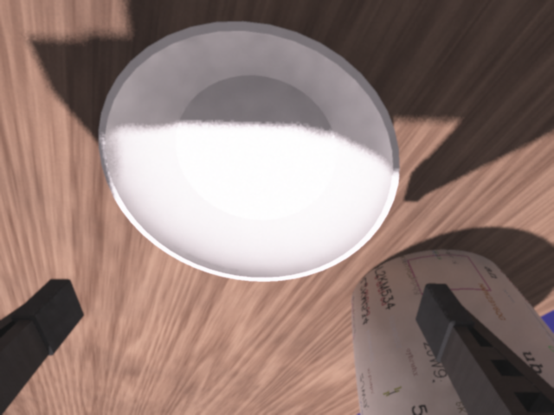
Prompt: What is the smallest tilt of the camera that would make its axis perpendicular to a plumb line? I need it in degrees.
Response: 51 degrees

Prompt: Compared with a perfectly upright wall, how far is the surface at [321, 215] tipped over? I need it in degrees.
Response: 47 degrees

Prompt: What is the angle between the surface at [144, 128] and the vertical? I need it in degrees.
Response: 42 degrees

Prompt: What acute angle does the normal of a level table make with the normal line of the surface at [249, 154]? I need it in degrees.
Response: 0 degrees

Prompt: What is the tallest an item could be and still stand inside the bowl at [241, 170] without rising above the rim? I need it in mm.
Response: 20 millimetres

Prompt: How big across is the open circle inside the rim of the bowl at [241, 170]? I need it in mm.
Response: 89 millimetres

